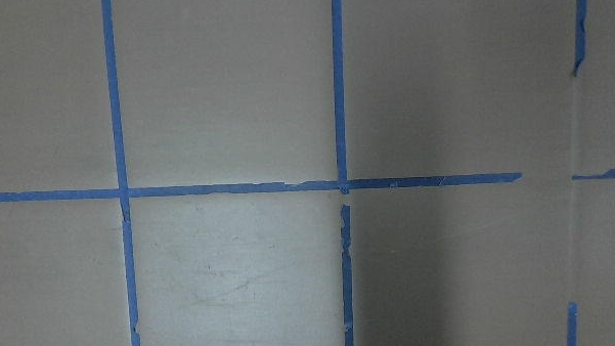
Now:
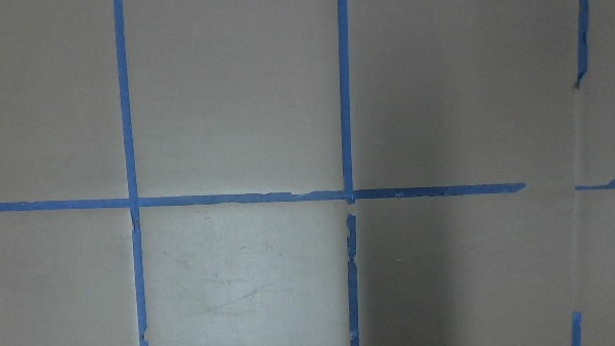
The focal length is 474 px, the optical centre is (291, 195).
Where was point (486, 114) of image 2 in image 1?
[482, 102]
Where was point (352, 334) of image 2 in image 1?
[346, 325]
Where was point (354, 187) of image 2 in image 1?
[348, 177]
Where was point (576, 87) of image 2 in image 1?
[573, 75]
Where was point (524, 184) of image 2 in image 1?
[520, 174]
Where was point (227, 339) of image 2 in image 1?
[220, 331]
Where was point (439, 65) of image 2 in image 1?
[435, 51]
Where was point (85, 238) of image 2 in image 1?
[74, 229]
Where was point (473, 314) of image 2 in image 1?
[468, 305]
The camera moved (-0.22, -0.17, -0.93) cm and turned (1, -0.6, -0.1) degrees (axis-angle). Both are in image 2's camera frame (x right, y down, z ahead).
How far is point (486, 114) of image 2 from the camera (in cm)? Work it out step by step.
In image 1: (482, 102)
Lens distortion: small
Without the rotation = (482, 102) rotated by (-1, 0.6, 0.1) degrees = (487, 111)
Shift in y = 111 - 114 = -3 px, too small to triangulate
Estimated depth ≈ 50.0 cm
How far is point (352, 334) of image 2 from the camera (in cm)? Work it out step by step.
In image 1: (346, 325)
Lens distortion: small
Without the rotation = (346, 325) rotated by (-1, 0.6, 0.1) degrees = (351, 334)
Shift in x = 351 - 352 = -1 px, too small to triangulate
Estimated depth ≈ 53.2 cm
